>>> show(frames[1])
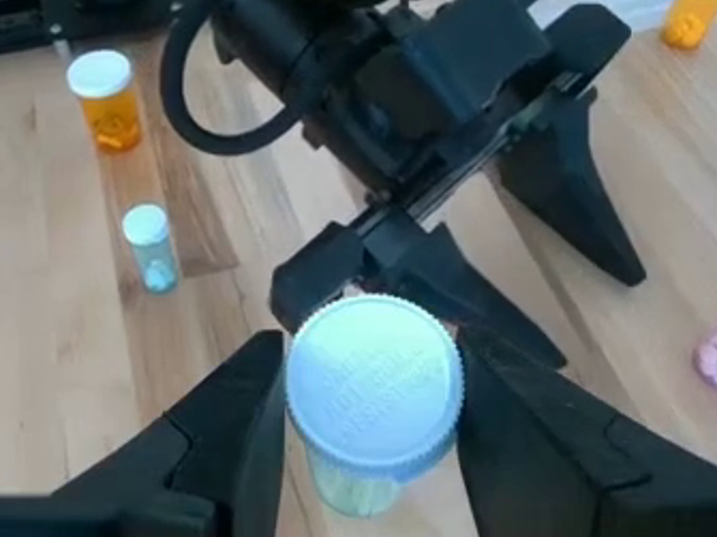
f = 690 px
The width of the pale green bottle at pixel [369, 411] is 0.9in.
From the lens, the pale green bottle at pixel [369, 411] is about 3.7in away.
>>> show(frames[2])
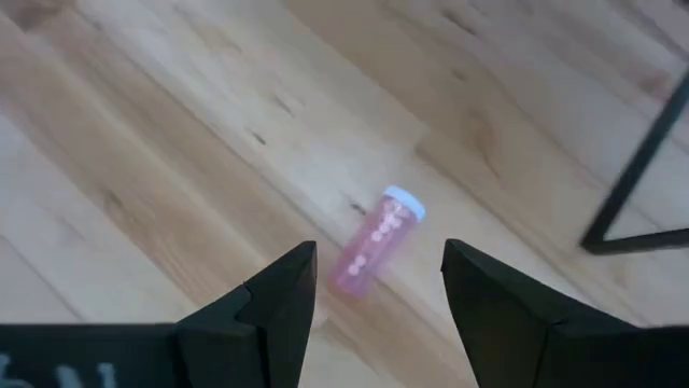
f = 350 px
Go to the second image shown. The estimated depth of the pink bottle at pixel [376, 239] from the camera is 8.2in.
